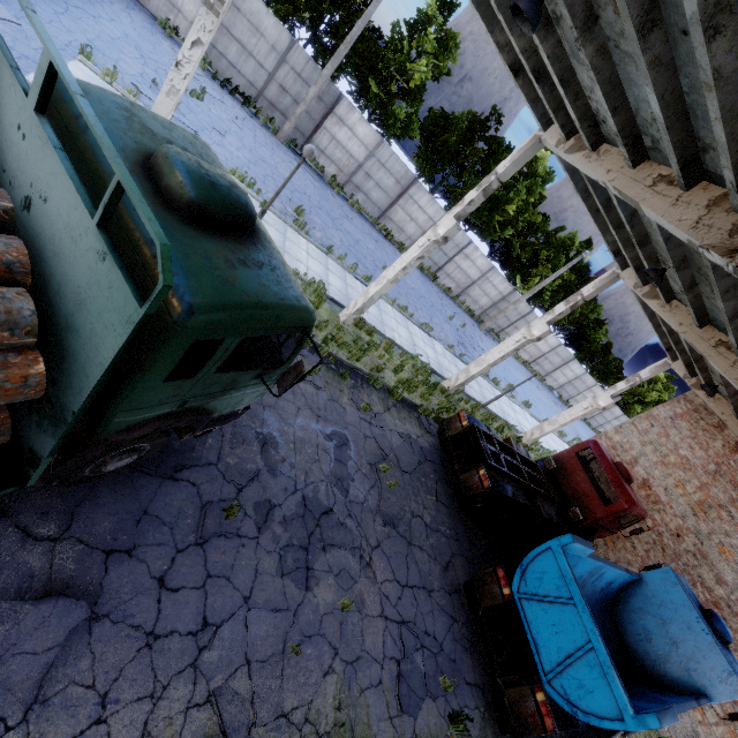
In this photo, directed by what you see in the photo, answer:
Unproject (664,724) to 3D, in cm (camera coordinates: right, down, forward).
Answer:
(448, 539, 559)

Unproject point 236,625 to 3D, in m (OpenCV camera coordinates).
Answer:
(-1.85, 3.59, 5.16)

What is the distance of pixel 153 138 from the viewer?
3.68m

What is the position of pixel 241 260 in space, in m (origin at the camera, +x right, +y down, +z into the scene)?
(-1.24, -1.06, 3.60)

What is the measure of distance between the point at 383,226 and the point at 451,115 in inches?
315

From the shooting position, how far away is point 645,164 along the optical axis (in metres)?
6.74

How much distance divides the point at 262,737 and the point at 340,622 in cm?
192

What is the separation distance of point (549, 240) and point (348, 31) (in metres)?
22.3

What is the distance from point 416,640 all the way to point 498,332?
28.4m

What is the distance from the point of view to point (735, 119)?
14.1 feet

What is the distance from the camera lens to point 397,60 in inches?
801

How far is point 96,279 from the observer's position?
2.23 m

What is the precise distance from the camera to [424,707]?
6629 mm

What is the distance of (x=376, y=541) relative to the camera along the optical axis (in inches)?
318

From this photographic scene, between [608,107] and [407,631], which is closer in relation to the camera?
[608,107]

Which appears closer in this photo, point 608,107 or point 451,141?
point 608,107

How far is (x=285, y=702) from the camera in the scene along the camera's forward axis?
16.7ft

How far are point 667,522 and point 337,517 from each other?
48.9ft

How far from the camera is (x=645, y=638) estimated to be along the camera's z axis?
32.8ft

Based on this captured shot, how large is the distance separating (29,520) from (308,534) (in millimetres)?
4083

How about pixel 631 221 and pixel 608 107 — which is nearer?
pixel 608 107

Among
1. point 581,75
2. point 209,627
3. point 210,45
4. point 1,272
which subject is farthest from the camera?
point 210,45

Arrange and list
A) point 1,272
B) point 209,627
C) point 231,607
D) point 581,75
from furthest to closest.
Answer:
point 581,75
point 231,607
point 209,627
point 1,272
